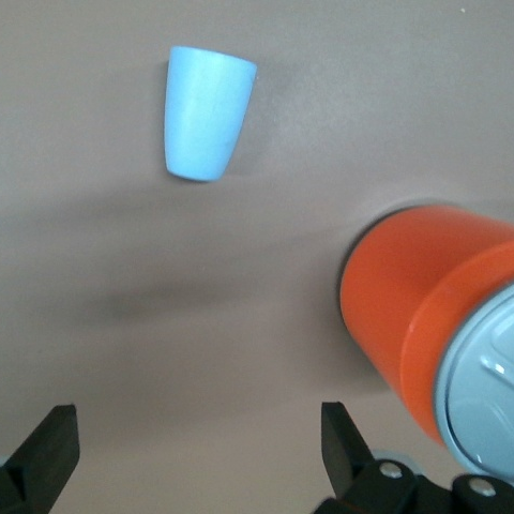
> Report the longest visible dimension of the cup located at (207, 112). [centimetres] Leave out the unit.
10.8
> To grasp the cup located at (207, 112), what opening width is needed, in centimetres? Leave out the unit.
6.9
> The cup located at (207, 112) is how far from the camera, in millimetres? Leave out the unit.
351
